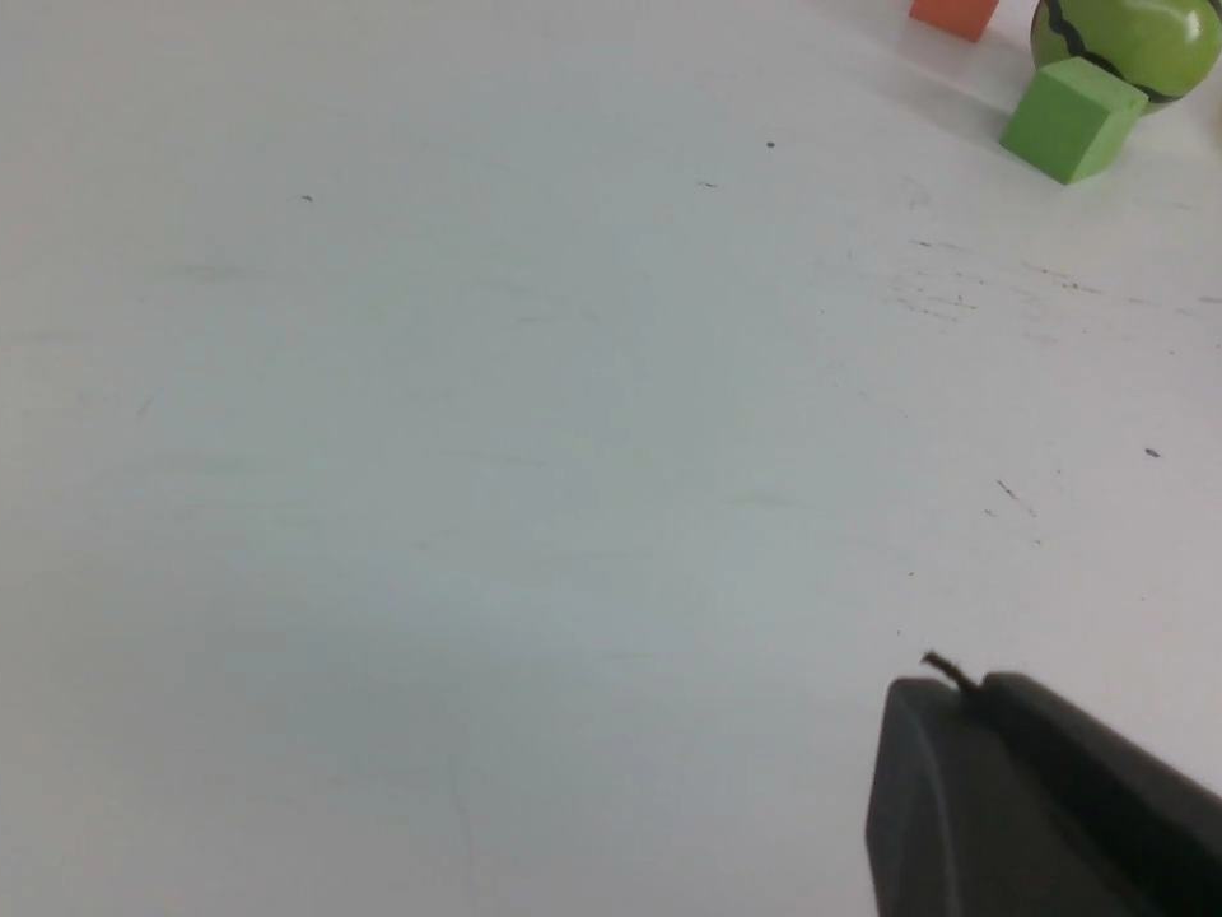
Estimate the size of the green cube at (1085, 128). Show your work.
True size: about 4.6 cm
Edges: (1025, 92), (1120, 149)
Size in the image = sqrt((1120 - 1025)^2 + (149 - 92)^2) = 111 px
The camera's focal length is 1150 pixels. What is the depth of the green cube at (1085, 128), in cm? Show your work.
Distance from the camera = focal length * true size / size in the image = 1150 * 4.6 / 111 = 47.7 cm
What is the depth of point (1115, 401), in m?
0.360
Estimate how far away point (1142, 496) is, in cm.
32.9
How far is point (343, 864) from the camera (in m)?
0.206
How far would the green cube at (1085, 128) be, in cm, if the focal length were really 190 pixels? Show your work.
Distance from the camera = focal length * true size / size in the image = 190 * 4.6 / 111 = 7.9 cm
